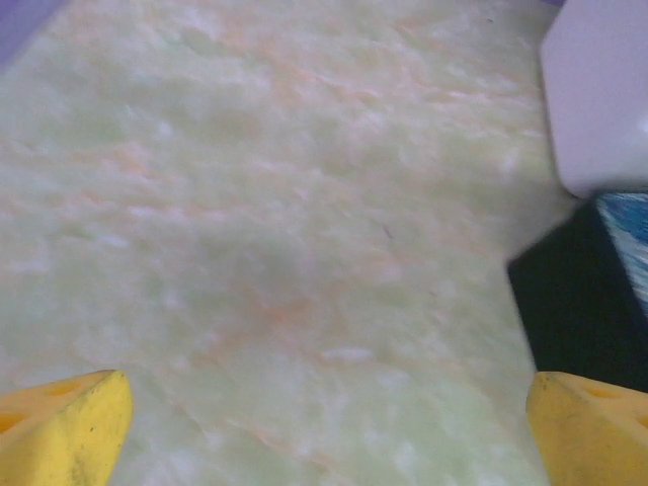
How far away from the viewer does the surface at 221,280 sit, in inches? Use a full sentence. Along the camera's viewing axis, the surface at 221,280 is 9.6 inches out.
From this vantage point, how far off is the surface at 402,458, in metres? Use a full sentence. The range from the camera to the surface at 402,458 is 0.214 metres.
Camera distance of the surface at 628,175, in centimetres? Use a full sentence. The surface at 628,175 sits 26.0 centimetres from the camera.
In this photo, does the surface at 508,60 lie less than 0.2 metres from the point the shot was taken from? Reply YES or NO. NO
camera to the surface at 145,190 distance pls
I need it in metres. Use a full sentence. In this image, the depth of the surface at 145,190 is roughly 0.265 metres.
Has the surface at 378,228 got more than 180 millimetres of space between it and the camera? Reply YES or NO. YES
